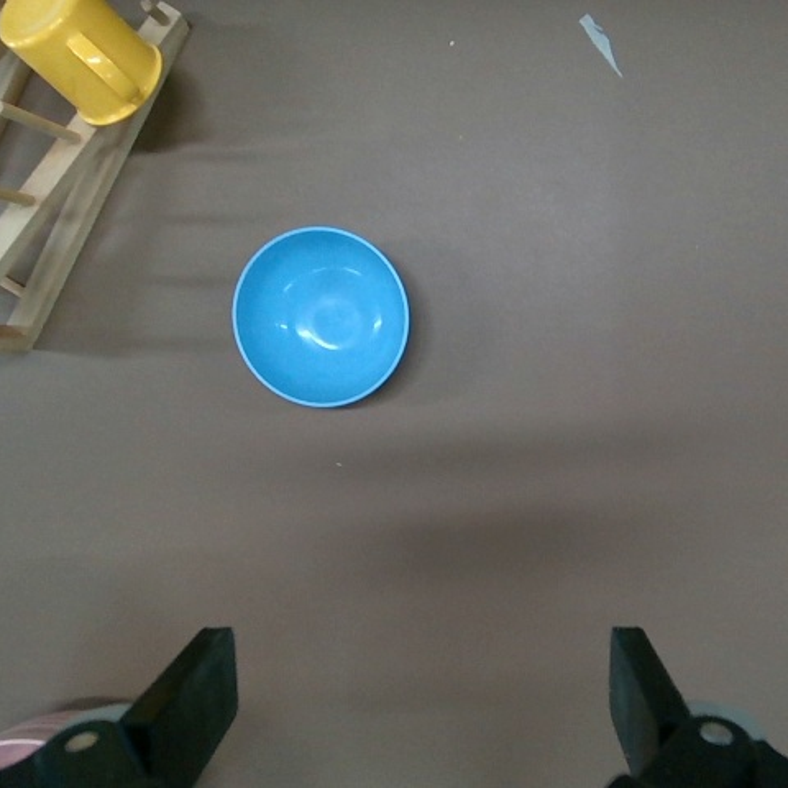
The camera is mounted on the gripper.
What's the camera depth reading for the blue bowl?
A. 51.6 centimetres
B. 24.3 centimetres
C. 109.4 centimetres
A
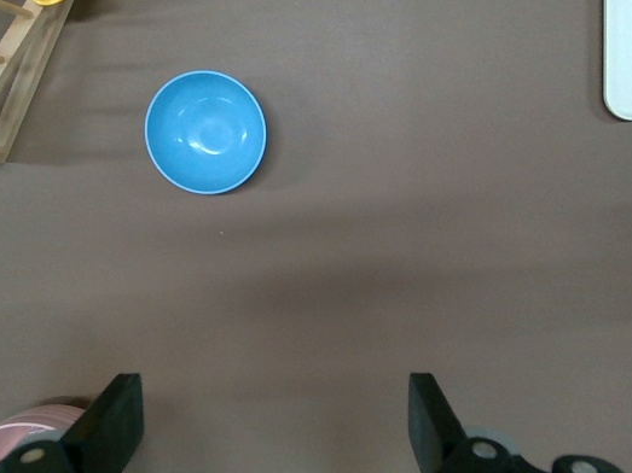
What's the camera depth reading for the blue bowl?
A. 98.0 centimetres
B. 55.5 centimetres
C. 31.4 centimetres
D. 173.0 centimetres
B
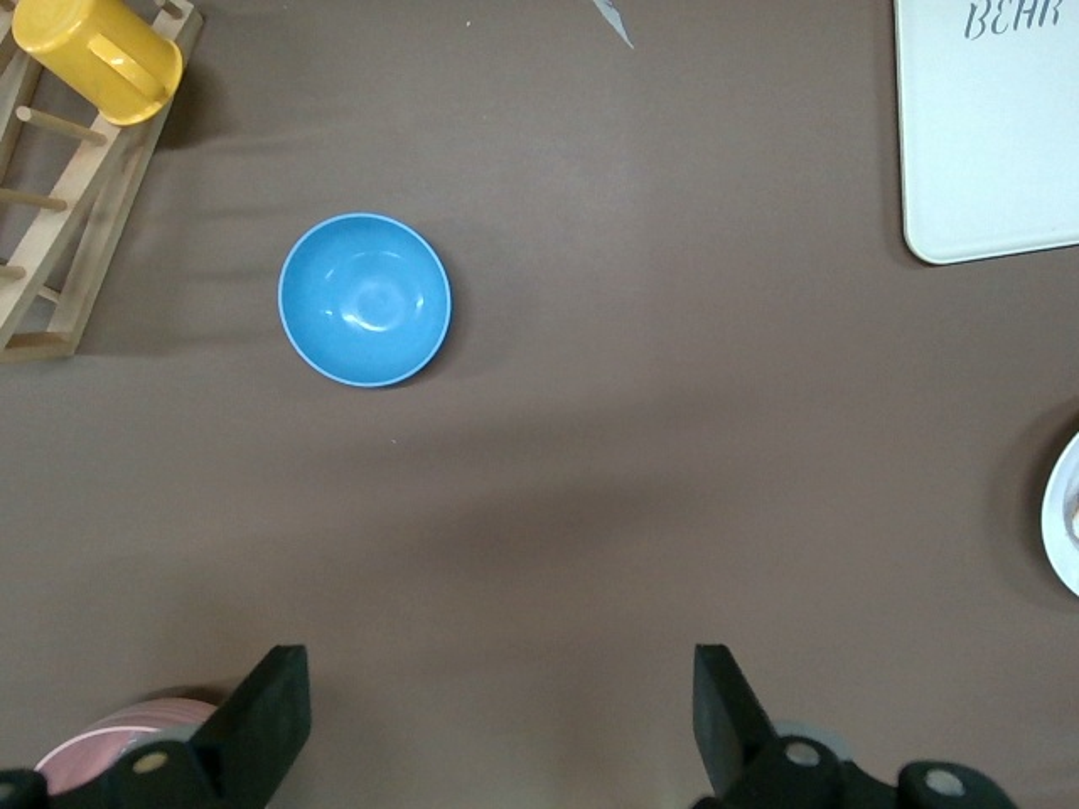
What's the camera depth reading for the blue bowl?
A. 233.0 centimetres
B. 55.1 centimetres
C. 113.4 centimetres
B
